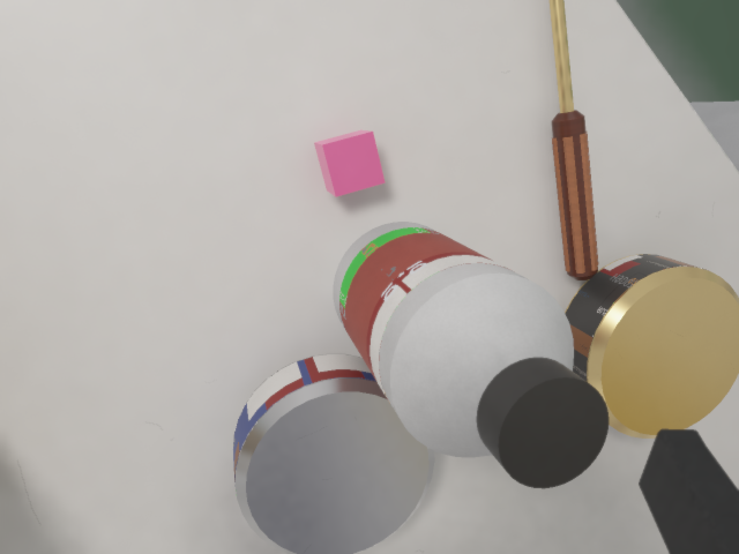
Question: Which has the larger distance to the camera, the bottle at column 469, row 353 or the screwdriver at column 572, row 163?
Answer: screwdriver

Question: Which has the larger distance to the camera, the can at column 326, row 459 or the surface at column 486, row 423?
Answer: can at column 326, row 459

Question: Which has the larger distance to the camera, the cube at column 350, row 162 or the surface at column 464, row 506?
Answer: surface at column 464, row 506

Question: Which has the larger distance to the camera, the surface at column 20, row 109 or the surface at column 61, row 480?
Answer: surface at column 61, row 480

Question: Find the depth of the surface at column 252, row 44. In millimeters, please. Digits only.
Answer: 232

